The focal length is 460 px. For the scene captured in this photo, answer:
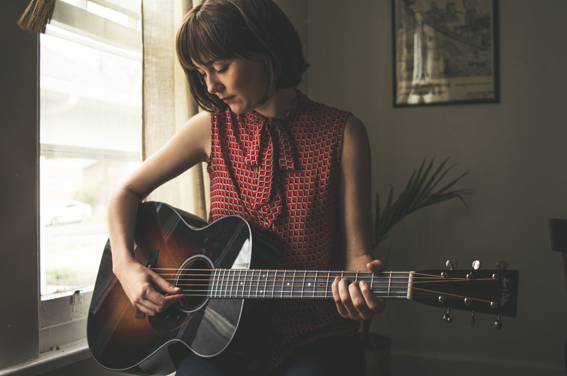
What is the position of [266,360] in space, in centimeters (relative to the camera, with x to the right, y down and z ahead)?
(-4, 41, 108)

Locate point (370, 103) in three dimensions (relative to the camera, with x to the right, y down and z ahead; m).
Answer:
(0.49, -0.47, 2.56)

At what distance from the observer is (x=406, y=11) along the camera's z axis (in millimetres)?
2477

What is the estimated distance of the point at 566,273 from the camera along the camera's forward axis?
1240 mm

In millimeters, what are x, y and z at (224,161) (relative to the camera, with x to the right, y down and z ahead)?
(-165, -74, 1275)

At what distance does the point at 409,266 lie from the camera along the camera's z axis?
97.7 inches

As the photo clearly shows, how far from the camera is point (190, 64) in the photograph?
120 cm

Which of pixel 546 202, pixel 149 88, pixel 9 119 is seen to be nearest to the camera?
pixel 9 119

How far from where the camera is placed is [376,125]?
8.36ft

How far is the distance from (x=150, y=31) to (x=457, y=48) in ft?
5.37

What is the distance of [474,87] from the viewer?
7.72 feet

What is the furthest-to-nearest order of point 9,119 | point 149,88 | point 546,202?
point 546,202
point 149,88
point 9,119

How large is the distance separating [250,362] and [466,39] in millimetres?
2023

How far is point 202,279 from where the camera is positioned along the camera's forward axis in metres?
1.11

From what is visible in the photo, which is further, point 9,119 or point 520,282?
point 520,282

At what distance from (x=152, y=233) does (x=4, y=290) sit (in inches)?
15.2

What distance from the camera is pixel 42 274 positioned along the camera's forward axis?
53.5 inches

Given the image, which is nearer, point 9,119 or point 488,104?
point 9,119

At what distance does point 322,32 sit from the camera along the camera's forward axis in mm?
2666

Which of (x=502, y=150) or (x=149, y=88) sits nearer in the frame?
(x=149, y=88)

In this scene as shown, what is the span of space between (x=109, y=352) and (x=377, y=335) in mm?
1472

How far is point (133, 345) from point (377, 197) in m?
1.42

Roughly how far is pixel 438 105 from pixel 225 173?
1563 millimetres
